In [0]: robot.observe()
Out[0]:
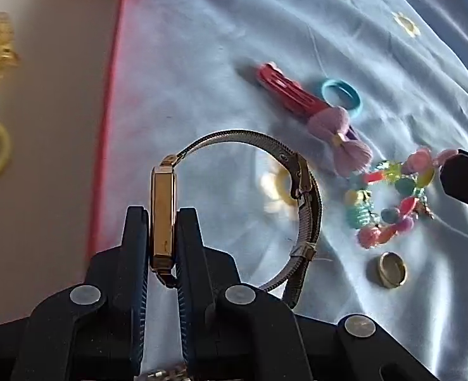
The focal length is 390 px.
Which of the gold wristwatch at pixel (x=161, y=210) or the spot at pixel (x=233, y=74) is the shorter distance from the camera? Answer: gold wristwatch at pixel (x=161, y=210)
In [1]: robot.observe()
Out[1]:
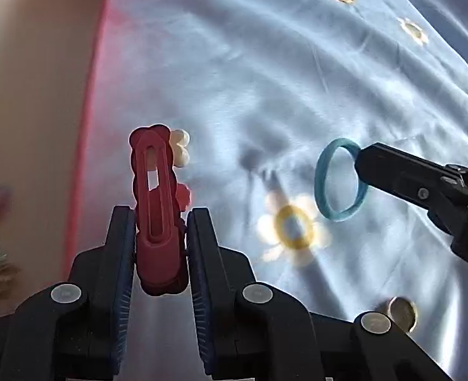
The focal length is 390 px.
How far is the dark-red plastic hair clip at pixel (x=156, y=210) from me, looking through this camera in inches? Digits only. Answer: 4.8
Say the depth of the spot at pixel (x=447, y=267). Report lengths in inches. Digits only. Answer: 9.1
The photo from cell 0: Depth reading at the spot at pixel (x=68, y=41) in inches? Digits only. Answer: 8.2
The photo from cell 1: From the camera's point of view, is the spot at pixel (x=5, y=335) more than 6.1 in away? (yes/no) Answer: no
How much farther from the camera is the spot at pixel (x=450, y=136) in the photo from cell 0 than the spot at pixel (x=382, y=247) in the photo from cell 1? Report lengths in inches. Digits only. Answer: 4.1
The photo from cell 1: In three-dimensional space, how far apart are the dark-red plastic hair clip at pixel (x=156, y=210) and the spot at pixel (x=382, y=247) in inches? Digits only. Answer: 6.1
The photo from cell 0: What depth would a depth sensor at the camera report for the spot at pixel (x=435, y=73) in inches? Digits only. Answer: 14.0
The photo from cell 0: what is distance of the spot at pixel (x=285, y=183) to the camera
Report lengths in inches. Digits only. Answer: 9.0
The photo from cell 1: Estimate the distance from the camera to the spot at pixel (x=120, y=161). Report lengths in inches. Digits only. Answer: 7.3
